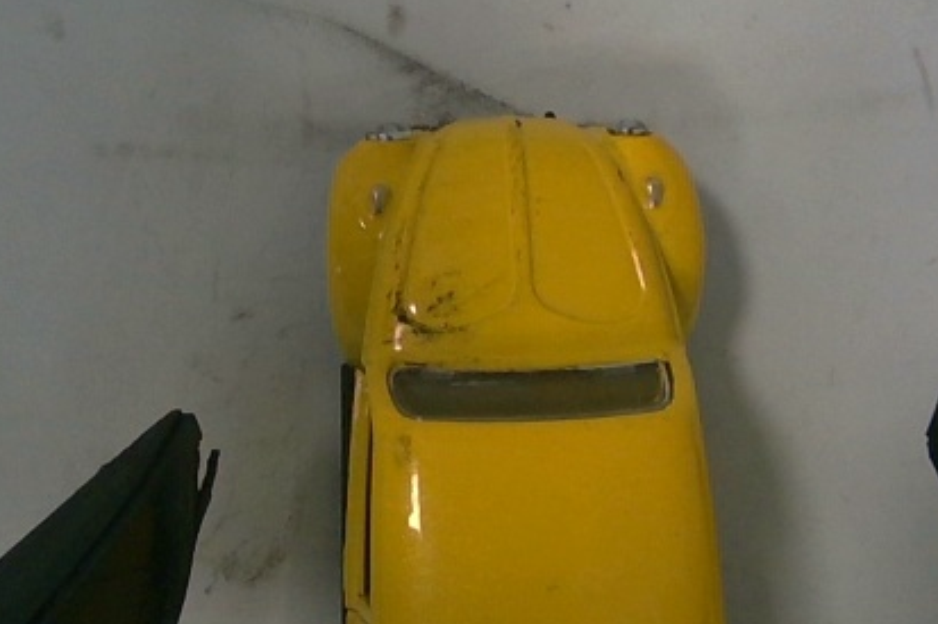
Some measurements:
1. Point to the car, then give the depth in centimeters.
(523, 479), 9.1 cm
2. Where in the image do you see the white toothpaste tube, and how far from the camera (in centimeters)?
Not visible
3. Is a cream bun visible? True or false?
False
